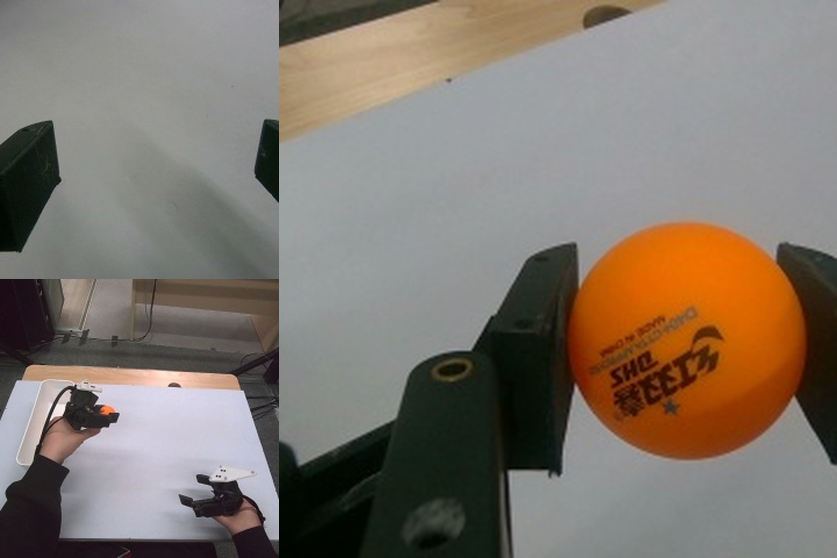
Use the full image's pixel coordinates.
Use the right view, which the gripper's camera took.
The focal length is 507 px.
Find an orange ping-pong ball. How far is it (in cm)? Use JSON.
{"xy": [686, 340], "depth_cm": 7.9}
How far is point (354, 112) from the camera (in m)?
0.320
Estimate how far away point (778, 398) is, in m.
0.084
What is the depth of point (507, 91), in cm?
31.7
